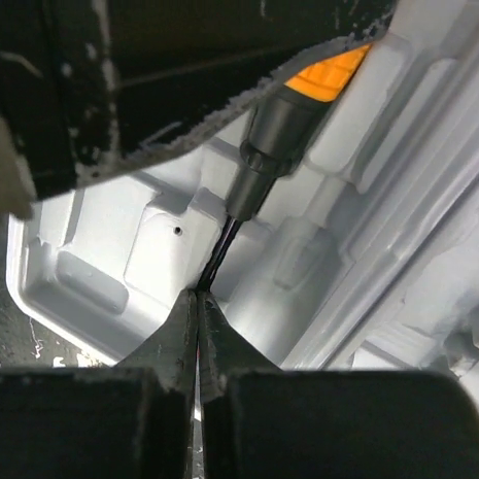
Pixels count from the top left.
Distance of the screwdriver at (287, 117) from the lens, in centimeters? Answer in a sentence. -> I'd say 9.6cm.
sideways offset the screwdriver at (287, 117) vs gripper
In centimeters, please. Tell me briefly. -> Close to 2.2cm right.
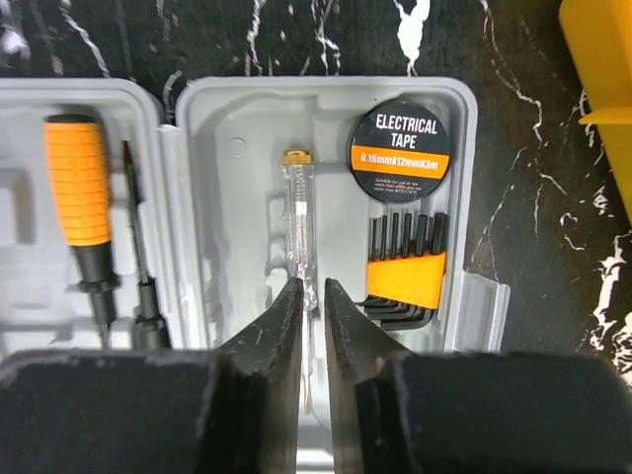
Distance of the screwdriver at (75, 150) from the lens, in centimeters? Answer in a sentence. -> I'd say 15.9cm.
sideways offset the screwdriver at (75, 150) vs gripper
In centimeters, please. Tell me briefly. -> Close to 9.9cm left.
